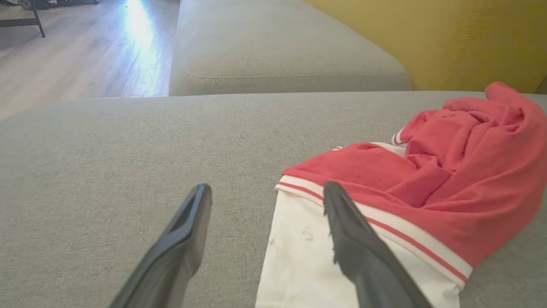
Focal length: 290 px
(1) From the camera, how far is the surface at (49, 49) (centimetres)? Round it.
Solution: 159
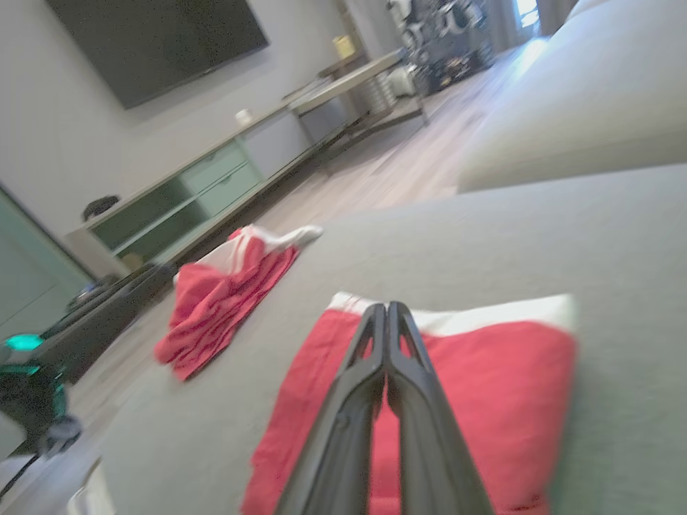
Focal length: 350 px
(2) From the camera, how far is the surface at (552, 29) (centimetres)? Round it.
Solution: 289
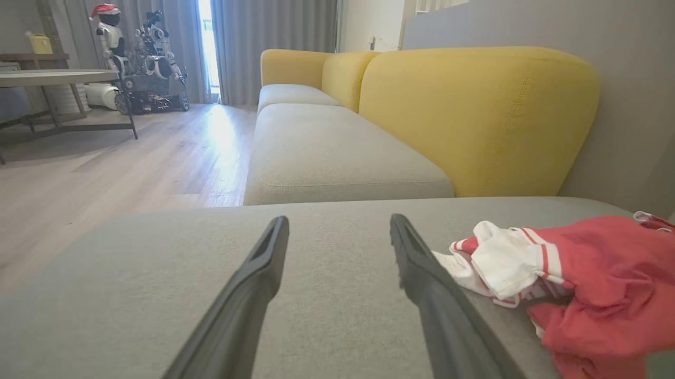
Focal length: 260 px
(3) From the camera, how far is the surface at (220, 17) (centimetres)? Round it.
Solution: 294
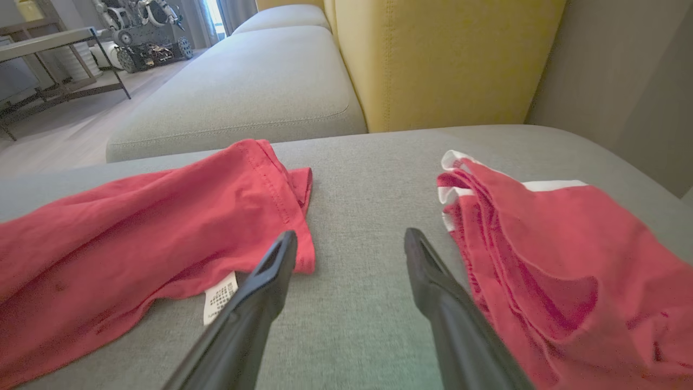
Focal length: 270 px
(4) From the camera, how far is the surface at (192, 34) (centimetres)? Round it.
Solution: 291
